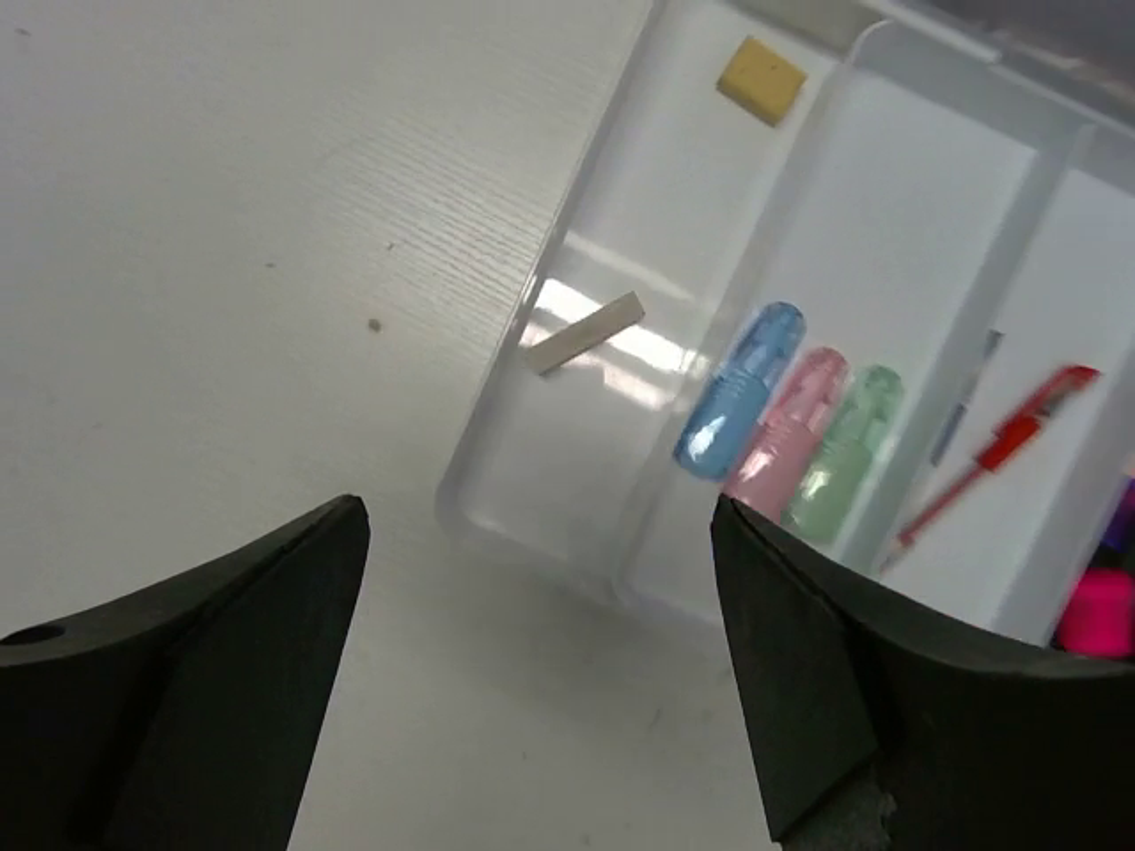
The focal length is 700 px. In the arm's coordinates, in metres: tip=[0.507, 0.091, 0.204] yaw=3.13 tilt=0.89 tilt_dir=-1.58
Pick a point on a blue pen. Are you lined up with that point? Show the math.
Blue pen: at (722, 421)
Going straight down, the gripper lands at: (554, 470)
Error right in the picture ≈ 0.075 m
Error up in the picture ≈ 0.024 m
Picture right, in the arm's axes = (cos(yaw), sin(yaw)) = (cos(3.13), sin(3.13)) = (-1.000, 0.012)
Picture up, in the arm's axes = (-sin(yaw), cos(yaw)) = (-0.012, -1.000)
Move = error right * picture right + error up * picture up = 0.075 * (-1.000, 0.012) + 0.024 * (-0.012, -1.000) = (-0.075, -0.023) m
Goal = tip + move = (0.507, 0.091) + (-0.075, -0.023) = (0.432, 0.068) m
Length of the move = sqrt((-0.075)^2 + (-0.023)^2) = 0.078 m
Lined up (within 0.02 m)? 0.078 >= 0.02, so no
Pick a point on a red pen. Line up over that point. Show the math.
Red pen: at (1041, 406)
Going straight down, the gripper lands at: (554, 470)
Error right in the picture ≈ 0.224 m
Error up in the picture ≈ 0.032 m
Picture right, in the arm's axes = (cos(yaw), sin(yaw)) = (cos(3.13), sin(3.13)) = (-1.000, 0.012)
Picture up, in the arm's axes = (-sin(yaw), cos(yaw)) = (-0.012, -1.000)
Move = error right * picture right + error up * picture up = 0.224 * (-1.000, 0.012) + 0.032 * (-0.012, -1.000) = (-0.224, -0.029) m
Goal = tip + move = (0.507, 0.091) + (-0.224, -0.029) = (0.283, 0.062) m
Length of the move = sqrt((-0.224)^2 + (-0.029)^2) = 0.226 m
Already lined up (within 0.02 m)? 0.226 >= 0.02, so no
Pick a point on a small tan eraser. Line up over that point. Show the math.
Small tan eraser: at (758, 80)
Going straight down, the gripper lands at: (554, 470)
Error right in the picture ≈ 0.088 m
Error up in the picture ≈ 0.173 m
Picture right, in the arm's axes = (cos(yaw), sin(yaw)) = (cos(3.13), sin(3.13)) = (-1.000, 0.012)
Picture up, in the arm's axes = (-sin(yaw), cos(yaw)) = (-0.012, -1.000)
Move = error right * picture right + error up * picture up = 0.088 * (-1.000, 0.012) + 0.173 * (-0.012, -1.000) = (-0.090, -0.172) m
Goal = tip + move = (0.507, 0.091) + (-0.090, -0.172) = (0.417, -0.081) m
Length of the move = sqrt((-0.090)^2 + (-0.172)^2) = 0.194 m
Already lined up (within 0.02 m)? 0.194 >= 0.02, so no
